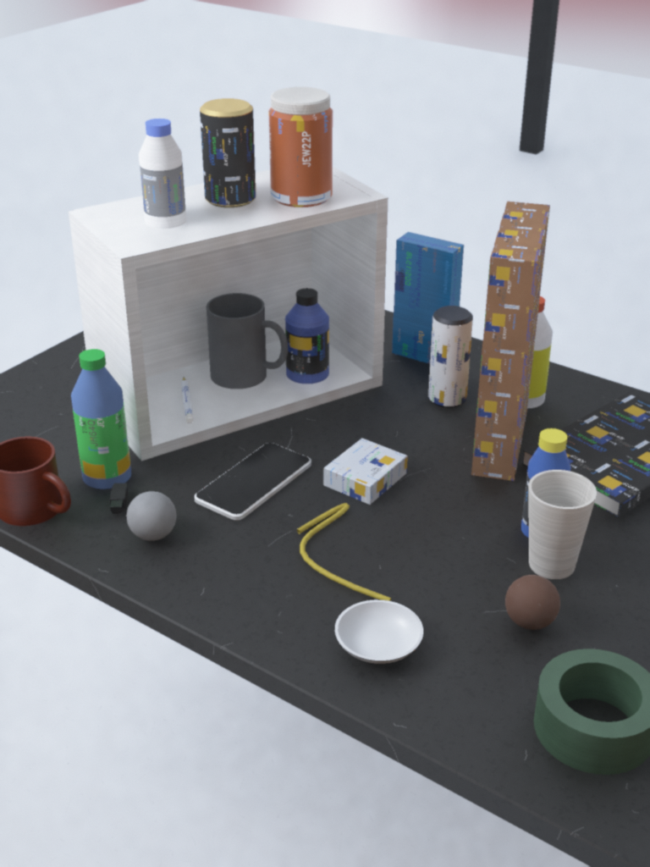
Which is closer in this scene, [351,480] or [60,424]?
[351,480]

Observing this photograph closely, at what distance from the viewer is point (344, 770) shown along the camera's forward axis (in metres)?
1.944

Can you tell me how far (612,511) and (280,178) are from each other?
0.579m

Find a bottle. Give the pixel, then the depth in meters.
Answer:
(162, 177), 1.354 meters

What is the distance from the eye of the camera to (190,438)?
1491mm

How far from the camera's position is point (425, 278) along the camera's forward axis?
1614 mm

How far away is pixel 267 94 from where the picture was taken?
5.280 metres

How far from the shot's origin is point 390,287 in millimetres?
3543

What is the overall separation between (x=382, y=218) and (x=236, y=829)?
100.8cm

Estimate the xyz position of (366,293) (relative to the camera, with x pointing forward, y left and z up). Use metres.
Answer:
(1.559, -0.057, 0.191)

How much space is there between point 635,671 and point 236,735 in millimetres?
1075

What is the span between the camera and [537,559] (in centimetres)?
126.3

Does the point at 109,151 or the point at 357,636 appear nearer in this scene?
the point at 357,636

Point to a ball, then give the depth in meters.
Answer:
(151,516), 1.291 meters

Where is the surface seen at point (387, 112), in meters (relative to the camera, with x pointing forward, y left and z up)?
(5.053, -0.275, 1.422)

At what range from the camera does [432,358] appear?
5.095 ft

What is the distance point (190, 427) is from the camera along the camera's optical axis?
4.931 feet

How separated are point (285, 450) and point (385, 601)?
0.330 metres

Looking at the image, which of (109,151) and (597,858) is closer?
(597,858)
